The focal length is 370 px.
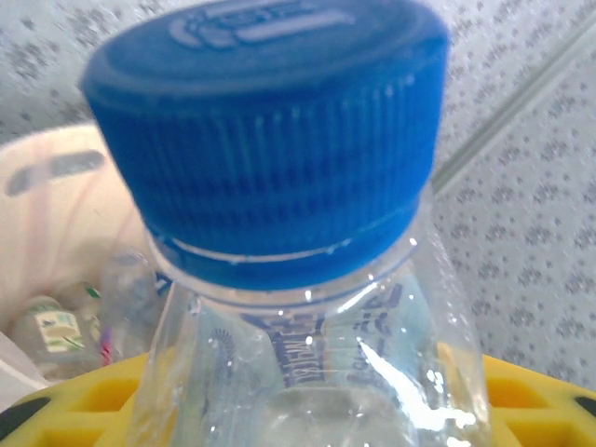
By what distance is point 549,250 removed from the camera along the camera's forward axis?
28.33 inches

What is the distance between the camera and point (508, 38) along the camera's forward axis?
0.659 metres

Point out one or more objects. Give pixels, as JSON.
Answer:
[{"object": "blue cap", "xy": [271, 140]}, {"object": "bottle", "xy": [372, 364]}]

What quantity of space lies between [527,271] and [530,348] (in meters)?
0.156

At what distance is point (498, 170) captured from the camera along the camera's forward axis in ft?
2.672

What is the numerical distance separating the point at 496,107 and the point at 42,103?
841mm

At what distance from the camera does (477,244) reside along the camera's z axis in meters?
0.846

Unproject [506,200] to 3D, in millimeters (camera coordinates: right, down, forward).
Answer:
(447, -51, 797)

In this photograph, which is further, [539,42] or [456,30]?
[539,42]

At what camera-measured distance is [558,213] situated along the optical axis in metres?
0.711

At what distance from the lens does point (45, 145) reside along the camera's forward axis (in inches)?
11.63

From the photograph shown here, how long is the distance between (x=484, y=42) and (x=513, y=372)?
0.734 meters

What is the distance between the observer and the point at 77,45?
445 millimetres

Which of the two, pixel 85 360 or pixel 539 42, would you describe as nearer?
pixel 85 360

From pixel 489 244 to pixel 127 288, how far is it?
748 millimetres

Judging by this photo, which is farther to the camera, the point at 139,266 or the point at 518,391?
the point at 139,266

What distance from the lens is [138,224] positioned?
0.436 metres

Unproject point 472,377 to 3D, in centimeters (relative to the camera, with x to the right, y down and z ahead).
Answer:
(3.3, 2.9, 7.0)
